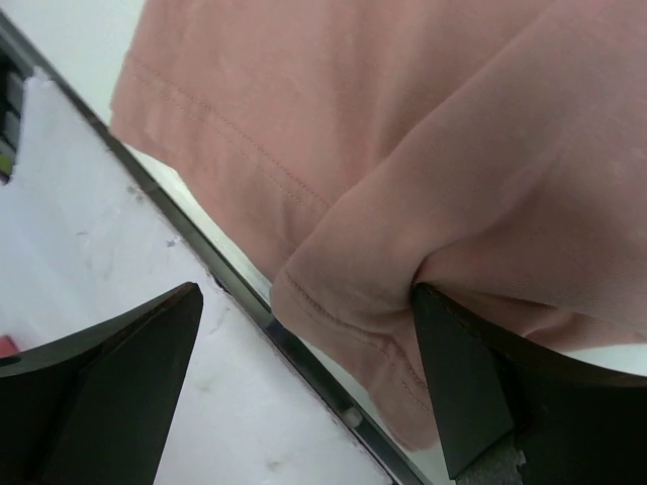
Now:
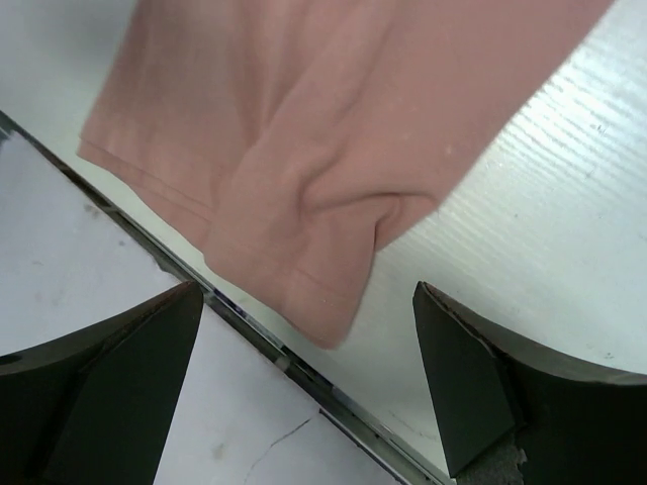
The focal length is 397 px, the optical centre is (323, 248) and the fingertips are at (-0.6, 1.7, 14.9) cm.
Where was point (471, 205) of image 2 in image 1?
out of view
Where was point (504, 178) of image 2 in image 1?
out of view
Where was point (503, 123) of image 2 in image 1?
out of view
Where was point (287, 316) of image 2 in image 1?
[373, 396]
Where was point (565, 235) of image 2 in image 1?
out of view
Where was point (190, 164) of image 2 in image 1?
[257, 168]
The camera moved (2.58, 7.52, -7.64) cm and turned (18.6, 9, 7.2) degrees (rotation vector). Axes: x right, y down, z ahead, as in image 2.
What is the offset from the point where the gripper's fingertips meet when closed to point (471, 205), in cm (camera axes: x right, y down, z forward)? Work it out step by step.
In image 1: out of view, so can't triangulate
Depth by eye ≈ 18.7 cm
Right of the camera = (x − centre x) × depth / focal length = (471 − 323) × 18.7 / 397 = 7.0 cm
Down from the camera = (y − centre y) × depth / focal length = (205 − 248) × 18.7 / 397 = -2.0 cm
Offset = (right, down, depth) − fingertips = (7.0, -2.0, 18.7) − (-0.6, 1.7, 14.9) = (7.6, -3.7, 3.8) cm
Between the fingers? no
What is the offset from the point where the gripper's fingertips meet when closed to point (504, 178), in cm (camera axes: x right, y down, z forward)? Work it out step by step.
In image 1: out of view, so can't triangulate
Depth by eye ≈ 18.1 cm
Right of the camera = (x − centre x) × depth / focal length = (504 − 323) × 18.1 / 397 = 8.3 cm
Down from the camera = (y − centre y) × depth / focal length = (178 − 248) × 18.1 / 397 = -3.2 cm
Offset = (right, down, depth) − fingertips = (8.3, -3.2, 18.1) − (-0.6, 1.7, 14.9) = (8.9, -4.9, 3.2) cm
Between the fingers? no
